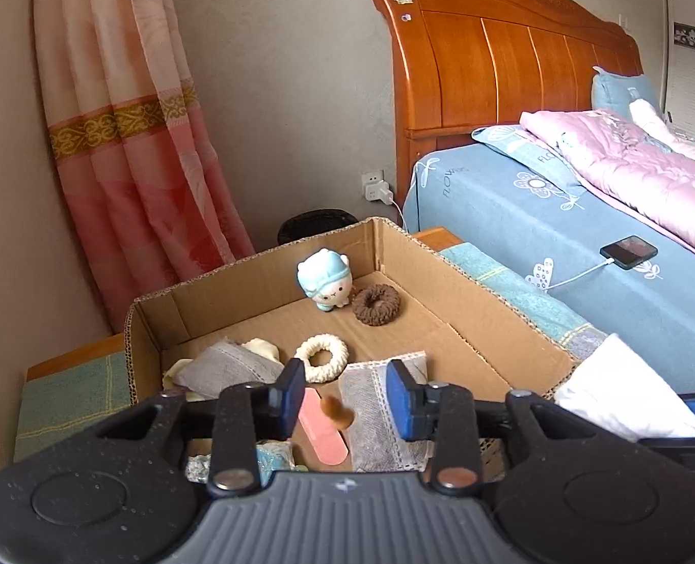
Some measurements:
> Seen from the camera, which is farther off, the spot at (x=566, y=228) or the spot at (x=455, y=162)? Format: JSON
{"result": "spot at (x=455, y=162)"}
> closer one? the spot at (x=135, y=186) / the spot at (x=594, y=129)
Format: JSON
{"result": "spot at (x=135, y=186)"}
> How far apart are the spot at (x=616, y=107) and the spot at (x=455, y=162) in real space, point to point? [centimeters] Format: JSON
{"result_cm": 92.9}
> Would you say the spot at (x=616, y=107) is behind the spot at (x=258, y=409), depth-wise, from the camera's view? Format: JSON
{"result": true}
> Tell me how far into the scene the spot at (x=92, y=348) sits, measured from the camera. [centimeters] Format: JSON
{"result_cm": 34.1}
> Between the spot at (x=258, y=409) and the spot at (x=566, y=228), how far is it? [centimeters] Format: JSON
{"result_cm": 79.8}
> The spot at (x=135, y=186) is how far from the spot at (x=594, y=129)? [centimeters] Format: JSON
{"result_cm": 120.6}
